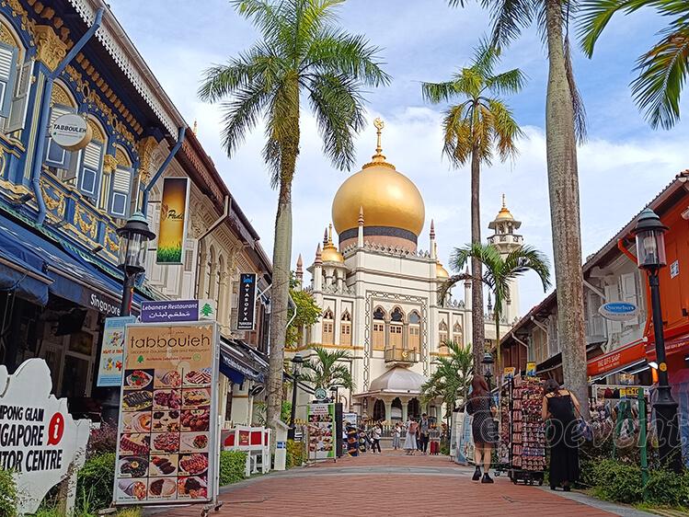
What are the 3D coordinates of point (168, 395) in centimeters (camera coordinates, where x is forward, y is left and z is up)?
(798, 196, -153)

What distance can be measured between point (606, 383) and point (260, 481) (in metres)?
12.5

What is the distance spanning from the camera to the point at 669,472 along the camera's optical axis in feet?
27.6

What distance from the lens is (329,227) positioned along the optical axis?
6230cm

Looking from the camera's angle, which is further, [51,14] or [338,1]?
[338,1]

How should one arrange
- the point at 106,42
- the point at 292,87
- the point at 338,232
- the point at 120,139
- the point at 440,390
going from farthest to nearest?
the point at 338,232
the point at 440,390
the point at 292,87
the point at 120,139
the point at 106,42

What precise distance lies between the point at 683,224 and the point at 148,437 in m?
14.2

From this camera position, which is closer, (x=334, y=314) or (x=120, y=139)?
(x=120, y=139)

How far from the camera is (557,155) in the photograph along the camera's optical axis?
1307 cm

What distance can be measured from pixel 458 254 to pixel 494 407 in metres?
8.44

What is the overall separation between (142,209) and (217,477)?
8.62 m

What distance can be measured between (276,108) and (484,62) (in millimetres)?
9472

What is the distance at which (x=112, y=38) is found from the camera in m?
12.3

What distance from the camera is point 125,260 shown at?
32.1 feet

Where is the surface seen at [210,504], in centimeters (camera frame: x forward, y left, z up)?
(769, 144, -266)

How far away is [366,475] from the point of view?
46.2 feet

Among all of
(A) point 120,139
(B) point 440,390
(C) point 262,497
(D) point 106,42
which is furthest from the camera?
(B) point 440,390

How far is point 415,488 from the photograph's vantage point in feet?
34.8

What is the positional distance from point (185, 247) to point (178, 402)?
29.9 ft

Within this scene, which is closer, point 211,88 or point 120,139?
point 120,139

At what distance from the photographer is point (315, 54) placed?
61.0 ft

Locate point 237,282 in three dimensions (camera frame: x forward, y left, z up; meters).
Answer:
(25.45, 3.80, -0.87)

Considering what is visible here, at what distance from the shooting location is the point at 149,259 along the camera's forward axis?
1590 centimetres
